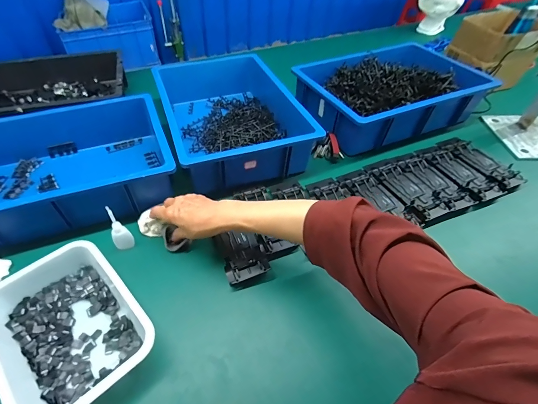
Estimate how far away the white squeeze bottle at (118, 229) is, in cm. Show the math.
Edges: (105, 206), (128, 249)
True size ≈ 8.9 cm
Size in pixels = √((128 - 105)² + (249 - 206)²) = 49 px
Focal length ≈ 290 px
Distance from the camera = focal length · true size / size in pixels = 290 · 8.9 / 49 = 52.7 cm
